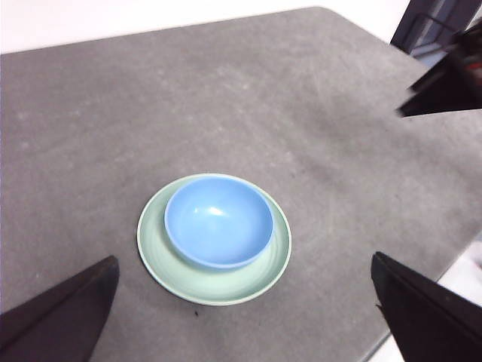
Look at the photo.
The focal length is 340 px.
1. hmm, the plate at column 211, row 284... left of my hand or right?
Should be left.
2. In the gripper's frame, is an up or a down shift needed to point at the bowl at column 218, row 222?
Move down.
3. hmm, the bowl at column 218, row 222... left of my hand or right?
Should be left.
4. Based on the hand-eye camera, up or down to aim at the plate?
Go down.
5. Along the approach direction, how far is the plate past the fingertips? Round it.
24 centimeters from the fingertips.
